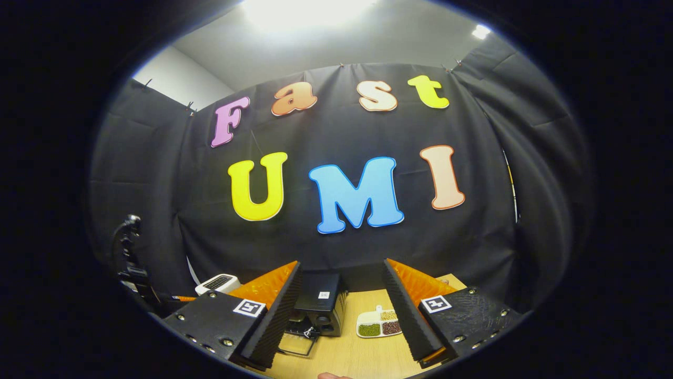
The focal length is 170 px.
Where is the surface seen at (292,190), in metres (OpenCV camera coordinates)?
(-0.188, -0.012, 0.676)

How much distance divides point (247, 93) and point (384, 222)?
3.682ft

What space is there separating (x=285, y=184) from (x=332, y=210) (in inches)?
9.05

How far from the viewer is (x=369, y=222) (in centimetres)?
63.4

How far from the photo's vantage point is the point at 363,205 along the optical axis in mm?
640

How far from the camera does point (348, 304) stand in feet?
1.81

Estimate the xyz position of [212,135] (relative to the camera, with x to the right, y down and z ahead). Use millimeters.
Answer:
(-744, -385, 738)

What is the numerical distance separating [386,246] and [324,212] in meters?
0.29

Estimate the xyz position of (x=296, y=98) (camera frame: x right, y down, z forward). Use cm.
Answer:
(-21.0, -54.6, 72.2)

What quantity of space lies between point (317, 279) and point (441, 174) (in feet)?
2.18

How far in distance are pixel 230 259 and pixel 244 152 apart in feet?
2.02

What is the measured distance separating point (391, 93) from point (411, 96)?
0.354 ft

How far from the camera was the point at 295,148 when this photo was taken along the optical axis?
27.07 inches

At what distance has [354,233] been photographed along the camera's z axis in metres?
0.65

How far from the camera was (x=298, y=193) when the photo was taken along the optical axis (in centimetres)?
67.3

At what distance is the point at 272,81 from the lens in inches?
30.28

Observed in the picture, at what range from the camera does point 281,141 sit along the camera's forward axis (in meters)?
0.70

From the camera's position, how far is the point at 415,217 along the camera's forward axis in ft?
2.04
